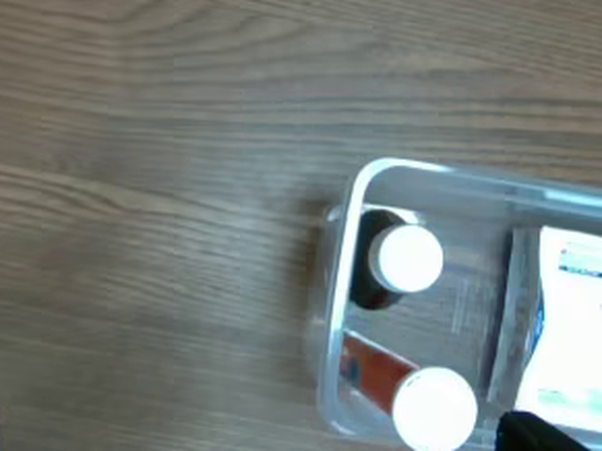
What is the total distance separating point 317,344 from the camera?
40.9 cm

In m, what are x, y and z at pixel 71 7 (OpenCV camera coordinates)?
(-0.139, -0.132, 0.390)

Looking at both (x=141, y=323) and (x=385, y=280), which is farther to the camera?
(x=141, y=323)

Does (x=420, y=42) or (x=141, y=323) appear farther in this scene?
(x=420, y=42)

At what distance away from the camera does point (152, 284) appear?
1.284ft

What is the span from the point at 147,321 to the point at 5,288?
0.084 m

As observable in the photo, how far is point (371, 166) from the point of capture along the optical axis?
31.8cm

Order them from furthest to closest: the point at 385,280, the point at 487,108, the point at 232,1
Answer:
the point at 487,108
the point at 232,1
the point at 385,280

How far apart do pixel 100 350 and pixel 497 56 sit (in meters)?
0.309

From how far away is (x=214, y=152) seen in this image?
1.320 feet

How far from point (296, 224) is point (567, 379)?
176mm

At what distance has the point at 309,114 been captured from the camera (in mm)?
415

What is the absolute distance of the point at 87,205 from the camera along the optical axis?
386mm

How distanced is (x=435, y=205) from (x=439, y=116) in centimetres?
6.2

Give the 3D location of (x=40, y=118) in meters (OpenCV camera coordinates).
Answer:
(-0.154, -0.063, 0.383)

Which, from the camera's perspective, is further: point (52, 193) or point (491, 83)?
point (491, 83)

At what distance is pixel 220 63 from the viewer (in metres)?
0.406

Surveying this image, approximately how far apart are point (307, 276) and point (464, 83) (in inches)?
6.28

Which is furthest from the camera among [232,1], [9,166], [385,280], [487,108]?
[487,108]

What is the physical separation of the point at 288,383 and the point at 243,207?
0.354 ft

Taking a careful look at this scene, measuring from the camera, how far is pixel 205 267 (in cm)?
39.8

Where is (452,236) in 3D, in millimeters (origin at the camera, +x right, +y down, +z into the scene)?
(92, 7, 427)

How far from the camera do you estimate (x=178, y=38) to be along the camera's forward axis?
0.402 meters
